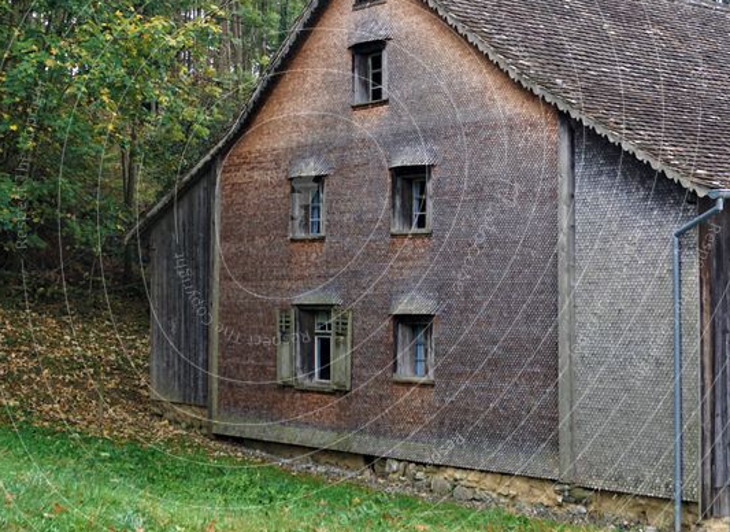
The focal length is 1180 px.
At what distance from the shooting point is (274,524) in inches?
648

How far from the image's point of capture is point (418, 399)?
22654 millimetres

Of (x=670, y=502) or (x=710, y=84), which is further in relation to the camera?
(x=710, y=84)

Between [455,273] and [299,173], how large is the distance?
4.75m

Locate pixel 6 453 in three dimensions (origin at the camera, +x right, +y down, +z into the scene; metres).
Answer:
(-6.51, 3.40, 21.14)

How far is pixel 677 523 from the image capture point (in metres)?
18.5

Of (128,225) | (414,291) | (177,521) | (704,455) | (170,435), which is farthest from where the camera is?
(128,225)

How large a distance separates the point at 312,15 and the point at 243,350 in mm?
7507

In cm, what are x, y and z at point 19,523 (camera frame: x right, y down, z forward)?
(-407, 303, 1376)

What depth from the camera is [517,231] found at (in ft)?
69.2

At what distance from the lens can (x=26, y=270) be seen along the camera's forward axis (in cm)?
3649

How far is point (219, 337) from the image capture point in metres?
26.9

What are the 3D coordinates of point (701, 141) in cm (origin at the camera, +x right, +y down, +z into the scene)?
(556, -205, 1976)

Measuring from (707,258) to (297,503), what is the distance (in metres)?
7.68

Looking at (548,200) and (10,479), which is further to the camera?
(548,200)

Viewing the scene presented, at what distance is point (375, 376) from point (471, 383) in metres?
2.42

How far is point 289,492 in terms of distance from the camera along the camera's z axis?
68.7 feet

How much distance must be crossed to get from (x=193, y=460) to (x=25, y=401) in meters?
5.11

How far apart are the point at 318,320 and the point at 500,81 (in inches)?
266

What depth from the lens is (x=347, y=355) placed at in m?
24.0

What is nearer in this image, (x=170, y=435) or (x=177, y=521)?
(x=177, y=521)

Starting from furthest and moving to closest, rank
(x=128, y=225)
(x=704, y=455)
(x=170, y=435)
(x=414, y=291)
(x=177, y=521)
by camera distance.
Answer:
(x=128, y=225), (x=170, y=435), (x=414, y=291), (x=704, y=455), (x=177, y=521)

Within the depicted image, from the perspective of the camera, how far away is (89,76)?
2562 centimetres
